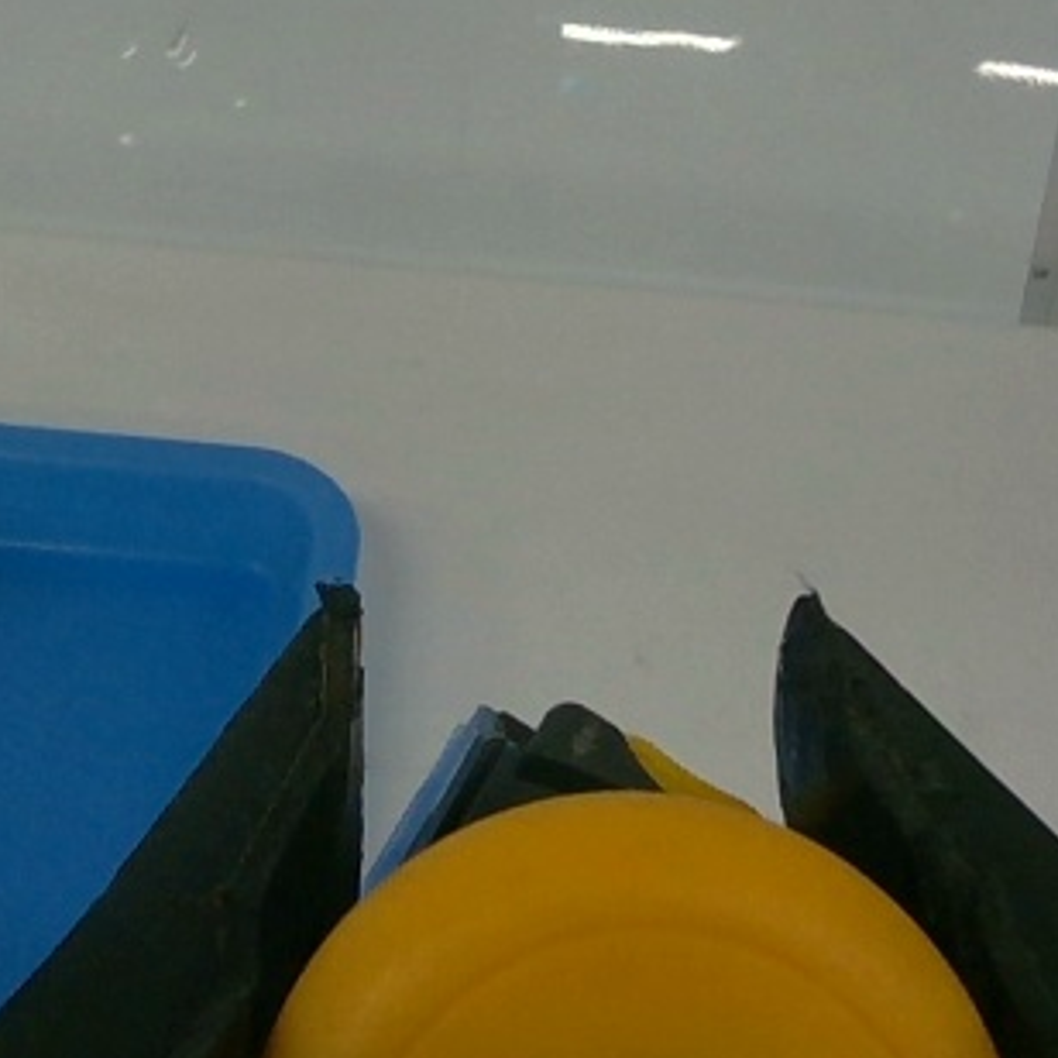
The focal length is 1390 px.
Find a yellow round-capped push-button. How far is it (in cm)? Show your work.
Position in the image: (592, 963)
Edges: (310, 965), (946, 965)
Span in the image = 946 - 310 = 636 px
True span ~ 3.1 cm
Depth = focal length * true span / span in the image = 1390 * 3.1 / 636 = 6.8 cm
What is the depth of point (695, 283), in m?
0.573
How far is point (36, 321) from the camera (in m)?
0.516
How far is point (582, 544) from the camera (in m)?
0.444
